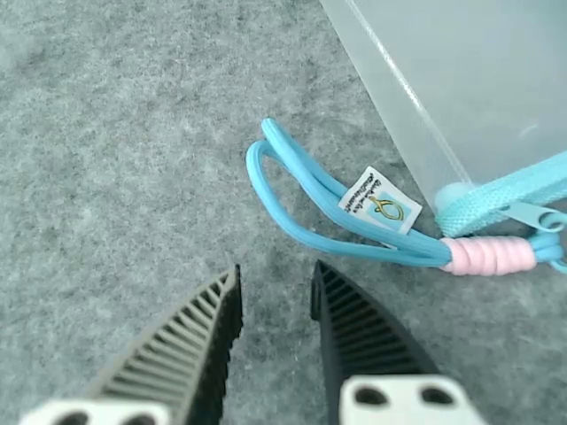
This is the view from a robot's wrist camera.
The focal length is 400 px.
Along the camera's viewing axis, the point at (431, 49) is 19.8 cm out.
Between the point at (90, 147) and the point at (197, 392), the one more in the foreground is the point at (197, 392).
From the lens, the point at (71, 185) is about 19.0 cm away.
